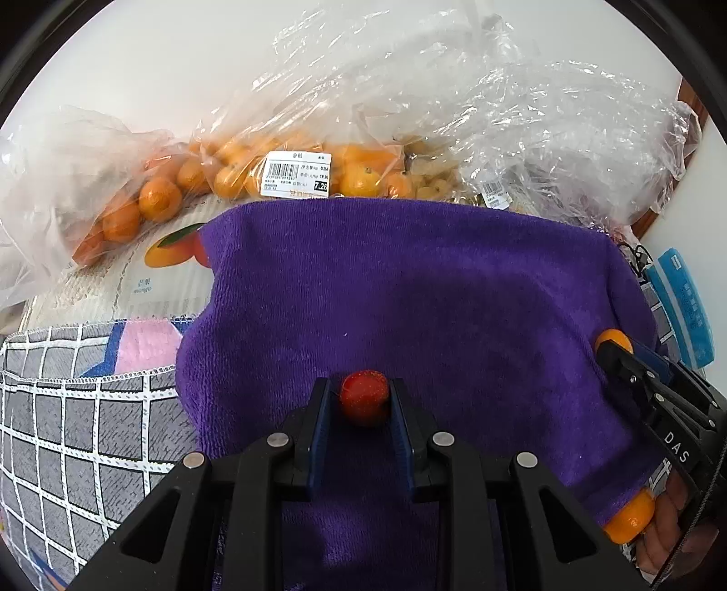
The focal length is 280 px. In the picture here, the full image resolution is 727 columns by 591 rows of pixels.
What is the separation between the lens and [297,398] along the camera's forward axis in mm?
121

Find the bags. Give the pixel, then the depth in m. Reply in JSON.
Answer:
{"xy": [227, 168], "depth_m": 0.188}

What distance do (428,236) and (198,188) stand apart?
0.196 metres

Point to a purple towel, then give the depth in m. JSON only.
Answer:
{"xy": [409, 296], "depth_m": 0.160}

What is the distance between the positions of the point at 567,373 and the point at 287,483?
0.580 feet

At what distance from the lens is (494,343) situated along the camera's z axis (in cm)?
15.1

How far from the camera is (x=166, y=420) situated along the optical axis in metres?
0.109

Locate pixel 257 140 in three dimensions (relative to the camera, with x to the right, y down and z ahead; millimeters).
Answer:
(-79, -136, 176)

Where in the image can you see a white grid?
(82, 437)

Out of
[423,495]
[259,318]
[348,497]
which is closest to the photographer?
[423,495]

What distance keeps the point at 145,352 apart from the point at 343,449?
0.124m

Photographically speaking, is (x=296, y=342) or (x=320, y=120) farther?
(x=320, y=120)

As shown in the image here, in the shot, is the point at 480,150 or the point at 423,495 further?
the point at 480,150

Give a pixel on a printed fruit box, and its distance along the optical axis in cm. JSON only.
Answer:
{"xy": [136, 277], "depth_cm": 15.2}

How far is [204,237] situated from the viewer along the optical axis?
150 millimetres

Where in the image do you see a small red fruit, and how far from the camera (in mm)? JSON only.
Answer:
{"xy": [365, 398], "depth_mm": 109}

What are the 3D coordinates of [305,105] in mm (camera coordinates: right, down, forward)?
(-40, -155, 161)

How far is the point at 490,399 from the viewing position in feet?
0.437

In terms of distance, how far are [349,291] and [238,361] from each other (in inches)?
2.86

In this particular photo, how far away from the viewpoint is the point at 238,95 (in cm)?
15.0

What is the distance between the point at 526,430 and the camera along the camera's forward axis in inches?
4.90

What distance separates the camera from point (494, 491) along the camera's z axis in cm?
6.1
